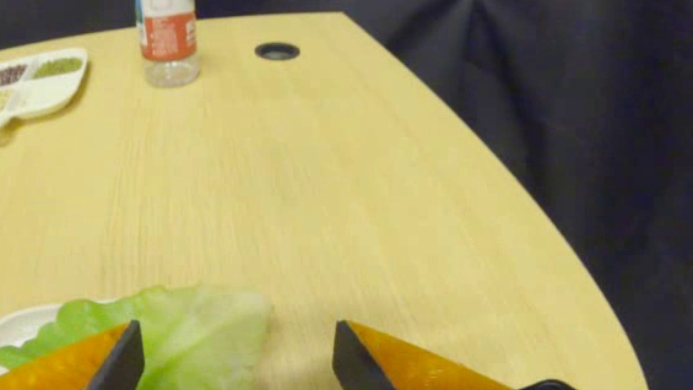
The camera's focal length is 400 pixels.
Would the spot at x=162, y=256 be more than 9.2 cm from the camera in this shot?
=> yes
Using depth, how far is the spot at x=470, y=253 from the greens located at x=193, y=380? Report lengths in cm. Digits only.
=> 19.2
Which is the more distant of the greens located at x=193, y=380 and the spot at x=319, y=320?
=> spot at x=319, y=320
how far away is the spot at x=434, y=226 from the camera in this shot
Report lengths in cm. Digits only.
=> 27.5
Checking: how far is the spot at x=319, y=320 from the spot at x=162, y=256? Report lengths in cm. Digits only.
=> 10.5
Looking at this photo, is the spot at x=556, y=25 or the spot at x=12, y=191 farther from where the picture was taken?
=> spot at x=556, y=25
For the log: distance between the spot at x=259, y=270 and the spot at x=556, y=25? Report lengths in cm. Digits only.
=> 67.9
From where this photo was taken, how far away is the spot at x=470, y=253? Report lengths in cm. Digits only.
=> 26.0
